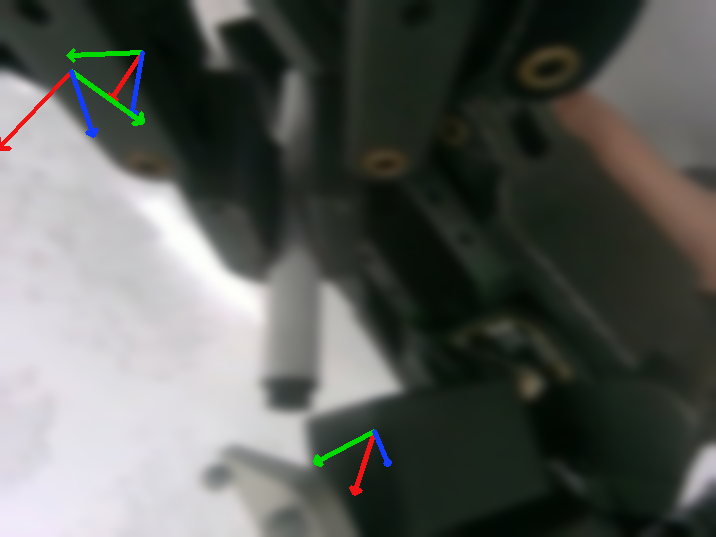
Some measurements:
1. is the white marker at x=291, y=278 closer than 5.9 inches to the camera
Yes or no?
Yes.
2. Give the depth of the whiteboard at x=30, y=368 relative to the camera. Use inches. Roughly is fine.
8 inches.
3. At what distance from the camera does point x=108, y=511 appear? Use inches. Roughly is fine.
9 inches.
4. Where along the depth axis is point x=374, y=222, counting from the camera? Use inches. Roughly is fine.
4 inches.
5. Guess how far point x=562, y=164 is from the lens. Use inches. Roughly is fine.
3 inches.
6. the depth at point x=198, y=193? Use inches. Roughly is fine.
3 inches.
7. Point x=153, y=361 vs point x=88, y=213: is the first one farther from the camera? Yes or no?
Yes.
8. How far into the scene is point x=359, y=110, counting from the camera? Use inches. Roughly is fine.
3 inches.
